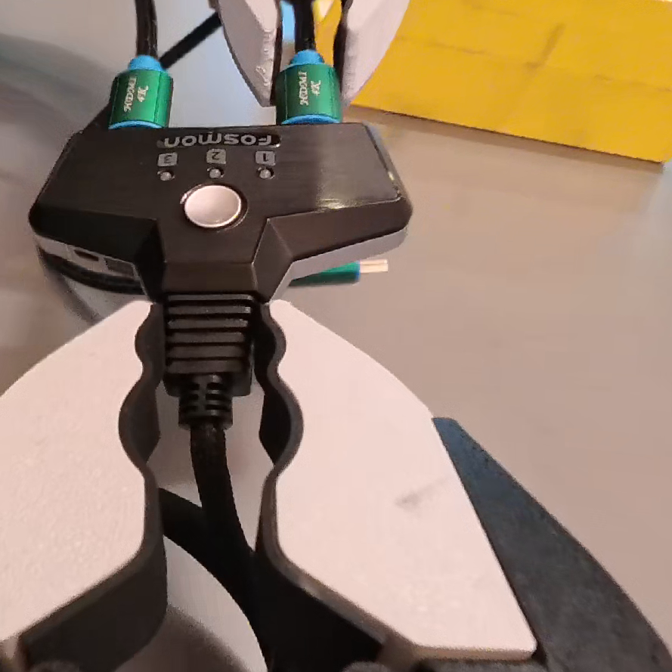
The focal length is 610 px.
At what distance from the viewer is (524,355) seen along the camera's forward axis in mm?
299

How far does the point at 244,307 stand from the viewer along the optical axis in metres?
0.139

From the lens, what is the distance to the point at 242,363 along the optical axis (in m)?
0.133

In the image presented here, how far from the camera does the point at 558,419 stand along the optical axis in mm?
275

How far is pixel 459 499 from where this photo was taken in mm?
85

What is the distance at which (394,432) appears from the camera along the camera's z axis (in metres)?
0.095

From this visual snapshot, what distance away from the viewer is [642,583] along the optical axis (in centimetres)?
22.7

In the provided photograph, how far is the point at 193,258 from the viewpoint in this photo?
14.0 centimetres
